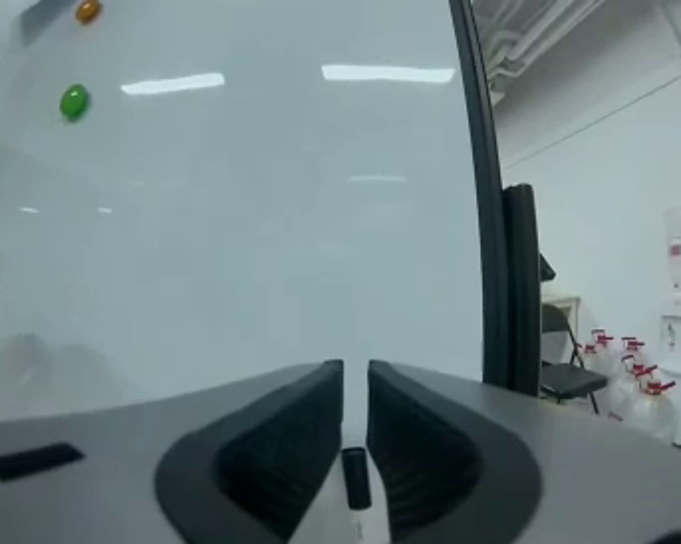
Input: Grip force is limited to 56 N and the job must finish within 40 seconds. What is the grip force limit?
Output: The grip force limit is 56 N.
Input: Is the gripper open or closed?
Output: Slightly open.
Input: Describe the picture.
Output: A gripper faces a large whiteboard with an orange and a green magnet on it, with a folding chair and some containers in the background at right.
Input: What's the camera's distance to the surface at (x=143, y=108)? In millimetres, please.
Output: I'd say 192 millimeters.
Input: depth from camera for the whiteboard marker near (x=354, y=475)
In millimetres, please.
Output: Looks like 189 millimeters.
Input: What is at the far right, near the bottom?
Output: It is a group of clear jugs with red tops.
